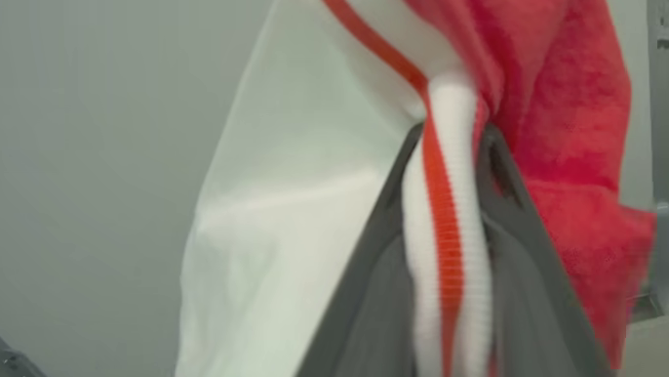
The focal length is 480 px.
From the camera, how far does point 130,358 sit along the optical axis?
0.853 metres

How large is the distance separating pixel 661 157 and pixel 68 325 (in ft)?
2.872

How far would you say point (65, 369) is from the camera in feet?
2.925

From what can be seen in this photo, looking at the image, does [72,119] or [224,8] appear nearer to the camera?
[224,8]

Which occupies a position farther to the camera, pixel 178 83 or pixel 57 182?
pixel 57 182

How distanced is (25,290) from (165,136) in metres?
0.364

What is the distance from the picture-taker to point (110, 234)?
0.706 meters

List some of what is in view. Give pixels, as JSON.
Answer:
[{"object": "red jersey", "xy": [536, 29]}]

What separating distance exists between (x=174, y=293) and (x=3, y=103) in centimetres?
32.3

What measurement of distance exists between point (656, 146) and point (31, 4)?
72.3cm

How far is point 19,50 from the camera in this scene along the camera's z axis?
56.6 cm

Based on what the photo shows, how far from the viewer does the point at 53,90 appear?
590 millimetres

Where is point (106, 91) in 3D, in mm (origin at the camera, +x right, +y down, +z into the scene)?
(-251, -111, 580)

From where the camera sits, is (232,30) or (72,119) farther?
(72,119)

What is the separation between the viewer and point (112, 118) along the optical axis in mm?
601

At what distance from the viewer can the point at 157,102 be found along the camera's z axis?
57.9 centimetres

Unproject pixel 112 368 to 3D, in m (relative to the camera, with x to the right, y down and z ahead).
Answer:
(-0.340, 0.277, 0.874)

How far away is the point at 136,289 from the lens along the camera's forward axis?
0.759 metres
